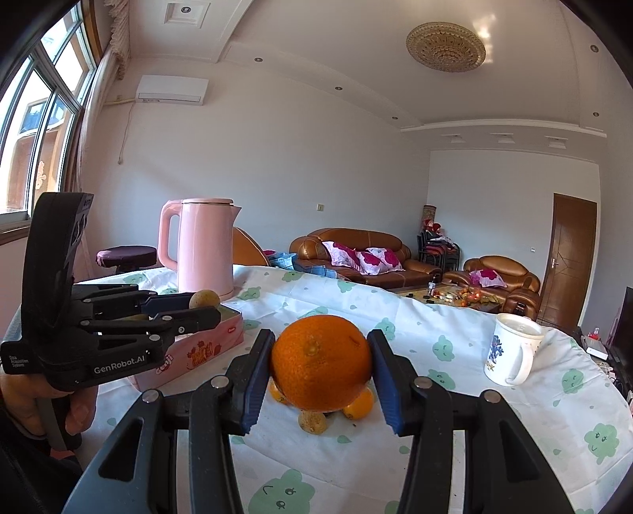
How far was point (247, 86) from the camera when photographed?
215.0 cm

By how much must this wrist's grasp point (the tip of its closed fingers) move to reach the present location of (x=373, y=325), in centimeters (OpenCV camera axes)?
(10.5, 6.8, 33.3)

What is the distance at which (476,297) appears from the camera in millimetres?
1743

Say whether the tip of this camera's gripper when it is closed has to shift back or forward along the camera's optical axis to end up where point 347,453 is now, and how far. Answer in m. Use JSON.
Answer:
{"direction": "forward", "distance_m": 0.049}

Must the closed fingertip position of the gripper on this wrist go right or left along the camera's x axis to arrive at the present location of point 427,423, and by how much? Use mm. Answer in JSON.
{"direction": "right", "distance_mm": 30}

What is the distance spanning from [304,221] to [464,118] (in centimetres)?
300.6

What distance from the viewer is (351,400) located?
0.09 meters

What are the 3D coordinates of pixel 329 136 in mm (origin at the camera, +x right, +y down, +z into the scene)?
(134, -1853, 2938)

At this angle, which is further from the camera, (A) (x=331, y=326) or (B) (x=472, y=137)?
(B) (x=472, y=137)

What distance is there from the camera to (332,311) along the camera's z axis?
1.625ft

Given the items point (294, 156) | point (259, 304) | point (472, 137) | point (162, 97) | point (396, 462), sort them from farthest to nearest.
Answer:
1. point (472, 137)
2. point (294, 156)
3. point (162, 97)
4. point (259, 304)
5. point (396, 462)

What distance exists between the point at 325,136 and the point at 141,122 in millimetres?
2319

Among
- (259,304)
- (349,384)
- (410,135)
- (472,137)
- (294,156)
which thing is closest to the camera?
(349,384)

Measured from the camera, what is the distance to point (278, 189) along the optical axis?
9.009 feet

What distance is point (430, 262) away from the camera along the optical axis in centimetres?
381.0

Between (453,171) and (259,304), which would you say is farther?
(453,171)

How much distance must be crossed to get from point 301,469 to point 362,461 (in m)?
0.06

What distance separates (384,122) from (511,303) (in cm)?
336.3

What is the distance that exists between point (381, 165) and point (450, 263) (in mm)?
2015

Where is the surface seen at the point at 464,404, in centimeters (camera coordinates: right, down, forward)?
(5.1, 4.7, 6.5)

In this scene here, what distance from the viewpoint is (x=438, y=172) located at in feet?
13.60

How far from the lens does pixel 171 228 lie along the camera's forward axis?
2.13 m

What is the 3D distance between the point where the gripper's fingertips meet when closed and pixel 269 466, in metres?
0.14

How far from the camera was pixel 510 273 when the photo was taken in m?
2.77

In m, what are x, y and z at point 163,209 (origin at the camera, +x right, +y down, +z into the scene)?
(-0.361, -0.146, 0.465)

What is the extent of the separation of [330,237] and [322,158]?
107.5 cm
